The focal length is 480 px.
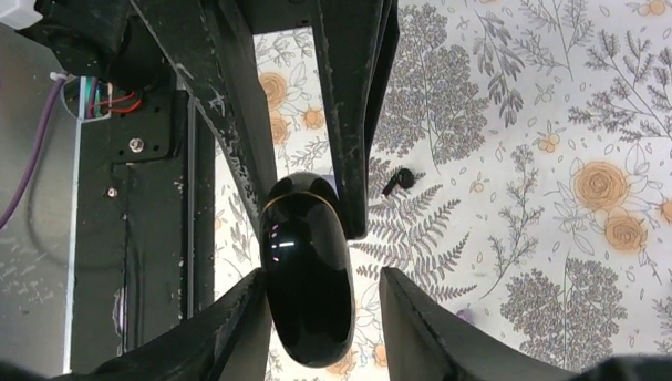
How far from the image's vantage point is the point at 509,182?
0.400 m

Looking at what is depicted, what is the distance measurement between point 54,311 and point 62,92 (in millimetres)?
238

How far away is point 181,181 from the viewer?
0.469 m

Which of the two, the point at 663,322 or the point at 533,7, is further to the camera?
the point at 533,7

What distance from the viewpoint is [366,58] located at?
12.4 centimetres

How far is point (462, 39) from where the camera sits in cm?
43.7

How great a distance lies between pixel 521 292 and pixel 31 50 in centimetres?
57.9

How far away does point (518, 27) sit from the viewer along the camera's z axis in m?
0.427

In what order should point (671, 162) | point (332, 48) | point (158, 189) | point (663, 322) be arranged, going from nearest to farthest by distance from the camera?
point (332, 48) → point (663, 322) → point (671, 162) → point (158, 189)

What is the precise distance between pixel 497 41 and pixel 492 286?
0.213 metres

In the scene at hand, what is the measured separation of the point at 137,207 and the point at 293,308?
0.395 metres

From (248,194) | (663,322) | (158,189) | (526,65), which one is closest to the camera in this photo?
(248,194)

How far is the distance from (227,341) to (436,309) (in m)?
0.046

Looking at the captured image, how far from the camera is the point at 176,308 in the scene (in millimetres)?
442

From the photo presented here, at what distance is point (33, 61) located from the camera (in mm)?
545

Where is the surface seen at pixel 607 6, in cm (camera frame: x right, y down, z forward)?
(22.9, -15.5, 41.4)

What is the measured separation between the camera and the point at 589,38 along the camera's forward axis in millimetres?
412

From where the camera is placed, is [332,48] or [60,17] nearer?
[332,48]

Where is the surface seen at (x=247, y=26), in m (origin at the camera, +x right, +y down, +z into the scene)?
(-0.031, -0.058, 0.171)

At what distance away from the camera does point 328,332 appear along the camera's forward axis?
12.8cm

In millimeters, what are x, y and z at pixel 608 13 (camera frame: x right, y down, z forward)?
(229, -148, 412)

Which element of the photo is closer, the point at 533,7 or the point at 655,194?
the point at 655,194

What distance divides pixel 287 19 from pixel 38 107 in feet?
1.565
